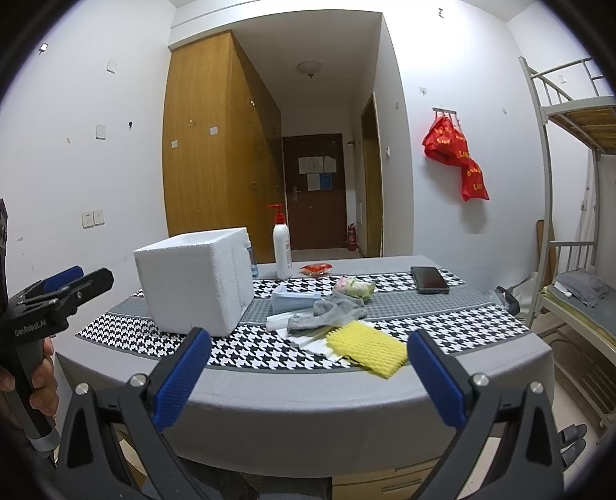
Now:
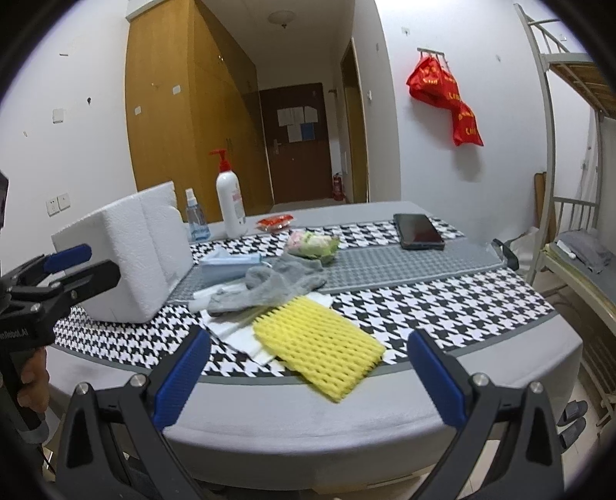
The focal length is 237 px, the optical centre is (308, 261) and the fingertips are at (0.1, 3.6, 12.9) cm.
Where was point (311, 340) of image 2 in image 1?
[366, 344]
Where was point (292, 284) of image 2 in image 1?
[344, 314]
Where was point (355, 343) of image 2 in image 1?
[394, 345]
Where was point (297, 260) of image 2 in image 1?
[347, 298]
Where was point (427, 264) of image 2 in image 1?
[436, 303]
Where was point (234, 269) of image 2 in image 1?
[300, 301]
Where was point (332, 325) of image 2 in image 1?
[378, 337]
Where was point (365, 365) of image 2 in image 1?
[402, 357]
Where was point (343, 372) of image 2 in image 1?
[389, 360]
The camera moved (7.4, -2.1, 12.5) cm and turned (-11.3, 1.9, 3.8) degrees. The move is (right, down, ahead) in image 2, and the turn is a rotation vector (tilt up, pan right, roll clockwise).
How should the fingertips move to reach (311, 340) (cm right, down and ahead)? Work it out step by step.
In image 1: (366, 344)
Lens distortion: too large to triangulate
Estimated depth ~ 20.3 cm
Right of the camera ~ 0.3 cm
Down from the camera ~ 7.0 cm
From the fingertips = (right, down, depth) - fingertips = (0.3, 7.0, 20.3) - (0.1, 3.6, 12.9) = (0.2, 3.4, 7.4) cm
If I closed now, would that point be between the fingertips? no
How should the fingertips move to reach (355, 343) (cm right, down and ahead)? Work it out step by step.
In image 1: (394, 345)
Lens distortion: too large to triangulate
Estimated depth ~ 19.0 cm
Right of the camera ~ 4.0 cm
Down from the camera ~ 7.0 cm
From the fingertips = (right, down, depth) - fingertips = (4.0, 7.0, 19.0) - (0.1, 3.6, 12.9) = (3.9, 3.4, 6.1) cm
If I closed now, would that point be between the fingertips? no
